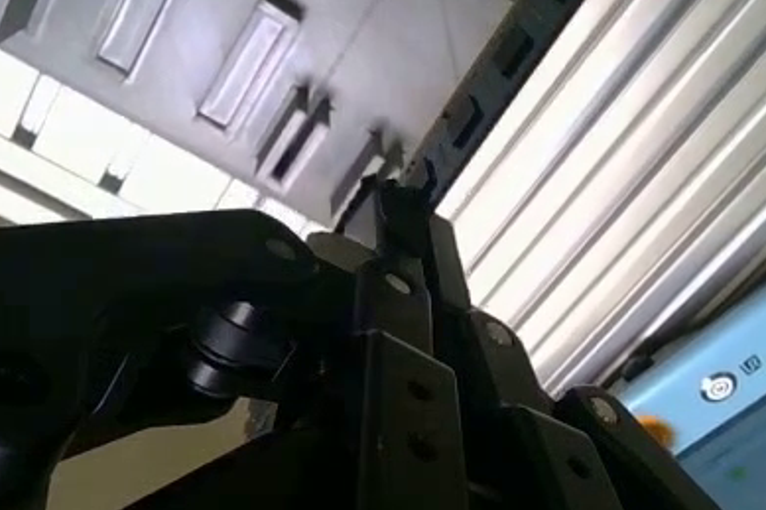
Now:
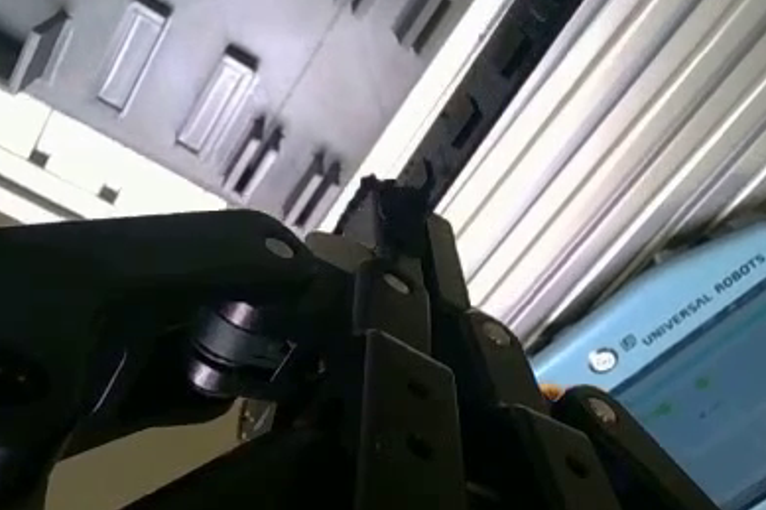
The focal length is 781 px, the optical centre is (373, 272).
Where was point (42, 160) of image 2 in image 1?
[28, 140]
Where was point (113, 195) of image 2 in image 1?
[117, 184]
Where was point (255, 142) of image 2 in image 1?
[298, 116]
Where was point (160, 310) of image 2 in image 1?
on the gripper
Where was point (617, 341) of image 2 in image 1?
[737, 364]
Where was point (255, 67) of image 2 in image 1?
[300, 18]
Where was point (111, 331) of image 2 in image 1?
on the gripper
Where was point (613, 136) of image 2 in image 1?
[740, 111]
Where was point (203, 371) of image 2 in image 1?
on the gripper
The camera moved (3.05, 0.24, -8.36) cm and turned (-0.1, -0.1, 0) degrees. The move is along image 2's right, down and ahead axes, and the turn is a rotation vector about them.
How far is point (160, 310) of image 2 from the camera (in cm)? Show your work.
Match in image 1: it moves with the camera, so can't triangulate
Depth ≈ 9.3 cm
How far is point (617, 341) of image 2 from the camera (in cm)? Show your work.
Match in image 1: (737, 364)
Lens distortion: small
Corrected for the turn = (737, 364) rotated by (0.1, 0.1, 0) degrees = (739, 363)
Parallax in x = 739 − 617 = 122 px
Pixels from centre = 739 − 373 = 366 px
Depth = (focal length × move right − pixels from centre × move ahead) / parallax = (781 × 3.05 − 366 × (-8.36)) / 122 = (2382.05 − (-3059.76)) / 122 = 5441.81 / 122 = 44.6 cm
